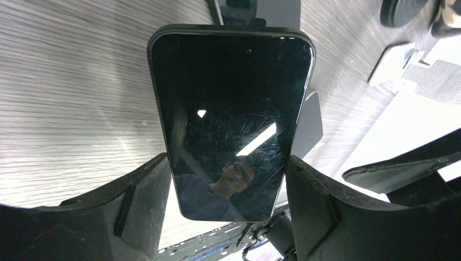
Q1. how wide the black phone at pixel x=231, y=73 is?
A1. 69 millimeters.

Q2. If I'm looking through this camera, how far away is the black phone at pixel x=231, y=73?
A2. 101 millimeters.

